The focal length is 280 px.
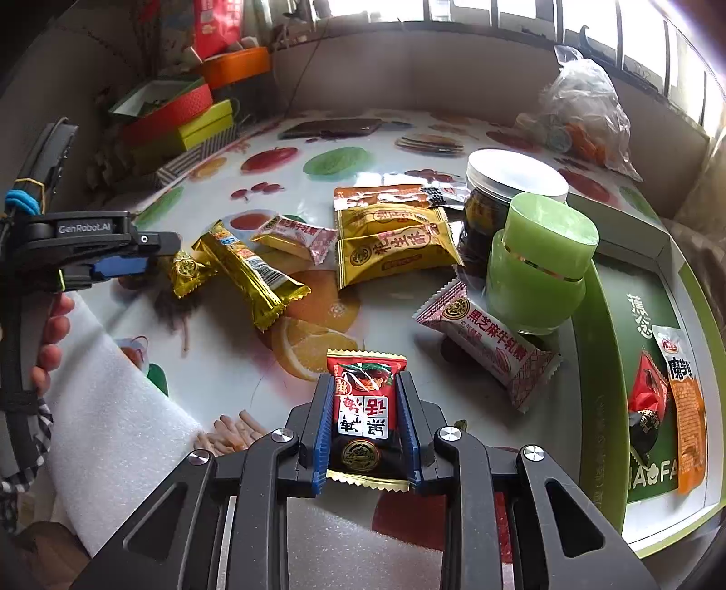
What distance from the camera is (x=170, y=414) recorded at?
0.12 m

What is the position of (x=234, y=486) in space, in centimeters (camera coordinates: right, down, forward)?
(-3.7, 5.1, 6.2)

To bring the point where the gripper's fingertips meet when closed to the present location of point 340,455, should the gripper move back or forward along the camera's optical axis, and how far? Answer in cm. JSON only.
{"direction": "back", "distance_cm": 3.4}

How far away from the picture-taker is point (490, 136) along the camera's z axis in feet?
1.16

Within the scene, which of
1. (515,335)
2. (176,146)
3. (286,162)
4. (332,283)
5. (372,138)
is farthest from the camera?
(176,146)

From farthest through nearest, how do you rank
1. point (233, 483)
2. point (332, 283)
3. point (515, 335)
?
point (332, 283)
point (515, 335)
point (233, 483)

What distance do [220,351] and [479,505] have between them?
0.15 meters

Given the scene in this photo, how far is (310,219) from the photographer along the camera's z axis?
223 millimetres

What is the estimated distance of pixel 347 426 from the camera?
10.2 centimetres

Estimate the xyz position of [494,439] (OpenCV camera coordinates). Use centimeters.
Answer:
(6.0, 5.9, 10.6)

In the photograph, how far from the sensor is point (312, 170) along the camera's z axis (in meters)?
0.29

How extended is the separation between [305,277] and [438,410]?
0.12 meters

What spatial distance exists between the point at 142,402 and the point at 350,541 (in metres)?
0.15

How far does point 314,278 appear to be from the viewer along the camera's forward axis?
0.18 metres

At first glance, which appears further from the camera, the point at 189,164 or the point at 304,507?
the point at 189,164

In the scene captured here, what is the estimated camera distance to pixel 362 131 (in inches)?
14.24

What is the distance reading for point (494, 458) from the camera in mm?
69

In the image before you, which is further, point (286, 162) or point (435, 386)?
point (286, 162)

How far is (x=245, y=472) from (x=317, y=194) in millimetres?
245

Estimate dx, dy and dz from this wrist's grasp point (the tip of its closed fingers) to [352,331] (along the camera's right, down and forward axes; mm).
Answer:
(-6, -24, 21)

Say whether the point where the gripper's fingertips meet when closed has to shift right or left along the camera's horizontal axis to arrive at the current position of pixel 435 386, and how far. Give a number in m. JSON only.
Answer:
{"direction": "right", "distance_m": 0.034}

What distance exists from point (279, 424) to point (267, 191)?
24.1 centimetres

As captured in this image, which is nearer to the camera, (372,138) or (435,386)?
(435,386)

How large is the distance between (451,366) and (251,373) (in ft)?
0.34

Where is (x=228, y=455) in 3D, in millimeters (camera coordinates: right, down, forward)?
(-42, 46, 71)

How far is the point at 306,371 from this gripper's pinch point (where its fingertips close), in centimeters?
3.1

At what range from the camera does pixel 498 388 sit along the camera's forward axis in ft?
0.40
